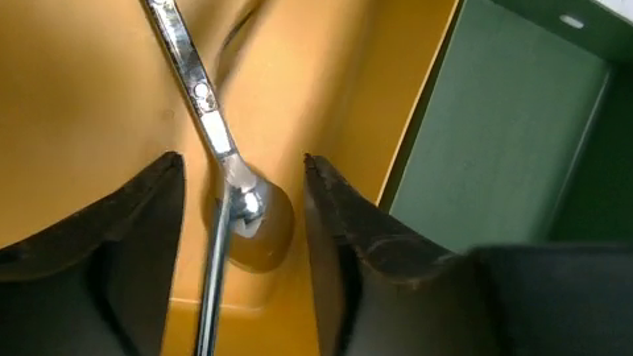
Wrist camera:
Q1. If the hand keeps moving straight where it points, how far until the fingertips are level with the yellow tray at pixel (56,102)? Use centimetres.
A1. It's 6.5 cm.

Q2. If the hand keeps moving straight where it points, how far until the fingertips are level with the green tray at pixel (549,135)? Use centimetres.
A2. Close to 11.8 cm.

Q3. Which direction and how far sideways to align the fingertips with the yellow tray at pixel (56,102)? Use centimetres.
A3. About 8.6 cm left, I think.

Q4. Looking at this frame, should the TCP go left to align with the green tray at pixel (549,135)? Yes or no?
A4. no

